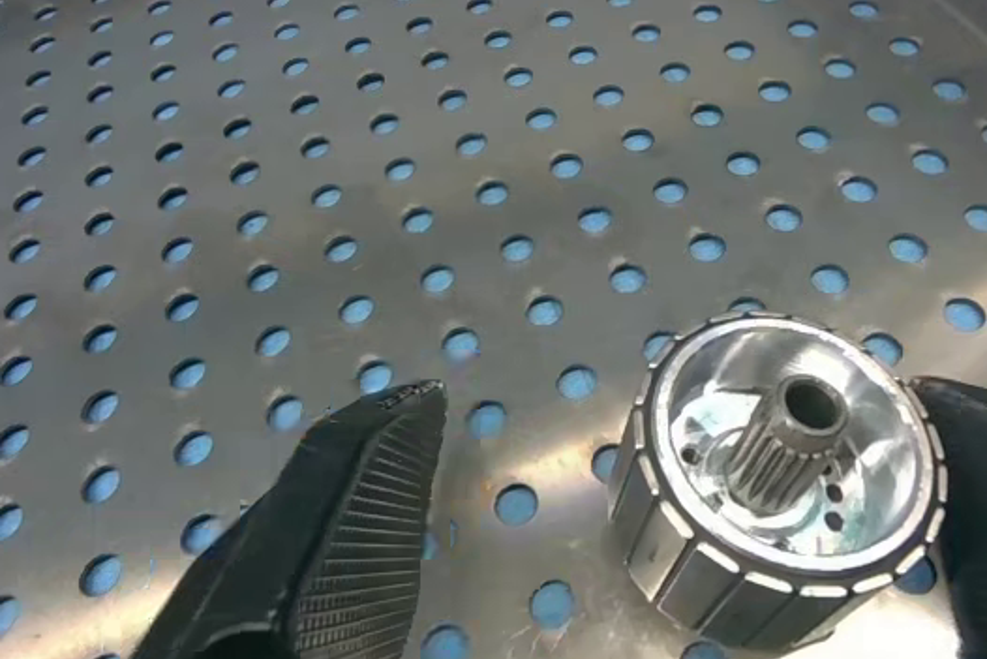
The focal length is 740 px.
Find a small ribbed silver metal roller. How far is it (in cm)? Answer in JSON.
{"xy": [777, 489], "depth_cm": 8.6}
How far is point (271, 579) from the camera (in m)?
0.060
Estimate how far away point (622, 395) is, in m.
0.123
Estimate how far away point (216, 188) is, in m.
0.160
